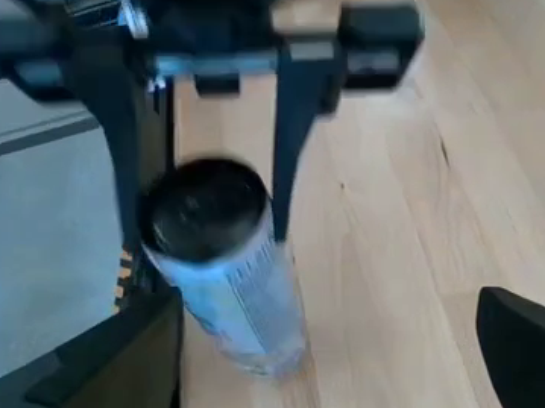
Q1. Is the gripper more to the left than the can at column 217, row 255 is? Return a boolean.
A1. False

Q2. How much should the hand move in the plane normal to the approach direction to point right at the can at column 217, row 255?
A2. Left by 40 millimetres; down by 22 millimetres

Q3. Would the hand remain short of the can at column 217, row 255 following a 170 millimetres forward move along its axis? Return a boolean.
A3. False

